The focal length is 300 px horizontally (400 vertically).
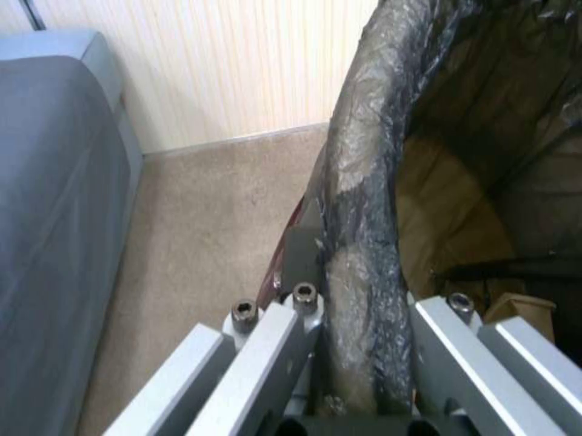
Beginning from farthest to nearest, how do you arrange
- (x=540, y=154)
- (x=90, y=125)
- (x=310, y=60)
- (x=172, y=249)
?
(x=310, y=60) > (x=172, y=249) > (x=90, y=125) > (x=540, y=154)

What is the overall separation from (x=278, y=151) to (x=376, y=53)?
72.6 centimetres

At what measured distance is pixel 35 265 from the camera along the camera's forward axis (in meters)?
0.36

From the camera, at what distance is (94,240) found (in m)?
0.49

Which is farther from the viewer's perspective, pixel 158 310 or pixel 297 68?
pixel 297 68

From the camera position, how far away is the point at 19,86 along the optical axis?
1.580ft

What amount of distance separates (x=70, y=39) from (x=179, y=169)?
0.31 metres

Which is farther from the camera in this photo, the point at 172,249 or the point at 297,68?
the point at 297,68

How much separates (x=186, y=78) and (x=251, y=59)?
6.69 inches

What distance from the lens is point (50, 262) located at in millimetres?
385

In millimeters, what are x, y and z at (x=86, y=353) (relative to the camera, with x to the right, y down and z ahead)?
(-304, 149, 435)

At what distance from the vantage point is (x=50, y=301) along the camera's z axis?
377mm

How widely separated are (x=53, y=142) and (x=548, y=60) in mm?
563

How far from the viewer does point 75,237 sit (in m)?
0.44

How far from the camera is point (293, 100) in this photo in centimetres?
82.7

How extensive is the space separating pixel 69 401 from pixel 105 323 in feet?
0.67

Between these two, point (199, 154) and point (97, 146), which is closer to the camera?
point (97, 146)

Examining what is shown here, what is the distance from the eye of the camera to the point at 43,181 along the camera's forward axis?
398 millimetres

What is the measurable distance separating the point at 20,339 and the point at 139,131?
22.00 inches

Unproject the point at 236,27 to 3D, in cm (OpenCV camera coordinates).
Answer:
(-13.2, -34.4, 70.4)

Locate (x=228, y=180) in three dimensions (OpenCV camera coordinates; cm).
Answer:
(-16.5, -7.9, 78.3)

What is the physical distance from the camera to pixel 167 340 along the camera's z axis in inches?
21.93

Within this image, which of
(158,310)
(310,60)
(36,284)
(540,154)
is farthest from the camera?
(310,60)
